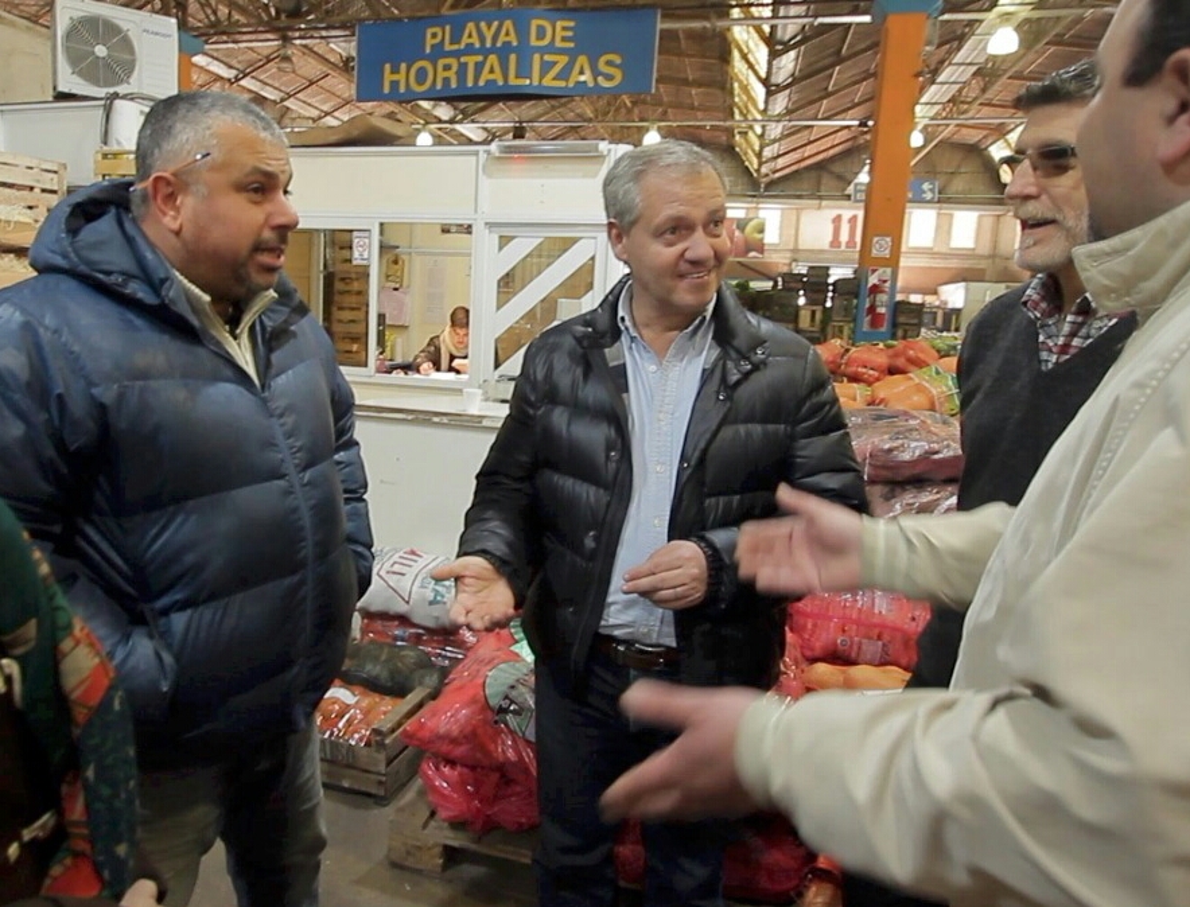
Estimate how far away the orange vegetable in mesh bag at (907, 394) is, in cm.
381.2
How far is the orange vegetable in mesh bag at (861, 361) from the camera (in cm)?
437.9
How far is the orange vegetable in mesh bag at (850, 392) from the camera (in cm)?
394.7
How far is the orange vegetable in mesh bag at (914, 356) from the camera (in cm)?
451.6
